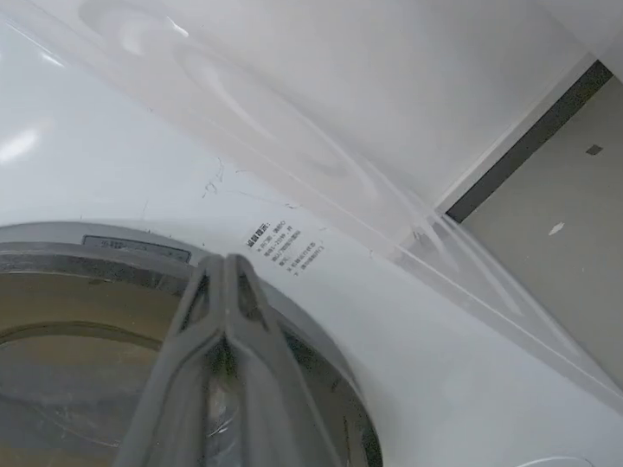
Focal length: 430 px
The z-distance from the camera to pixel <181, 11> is twenty-six inches.
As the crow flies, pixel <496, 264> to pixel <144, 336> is twenty-four inches.
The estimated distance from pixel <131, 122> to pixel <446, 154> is twenty-eight inches.
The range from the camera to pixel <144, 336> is twelve inches.
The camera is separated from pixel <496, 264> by twenty-nine inches.
